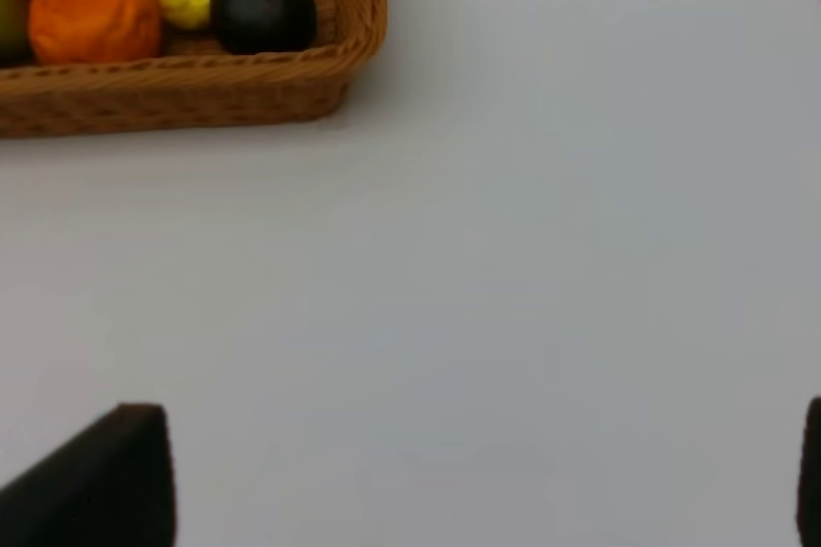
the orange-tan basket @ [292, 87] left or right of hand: left
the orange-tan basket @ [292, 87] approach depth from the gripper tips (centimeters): 39.0
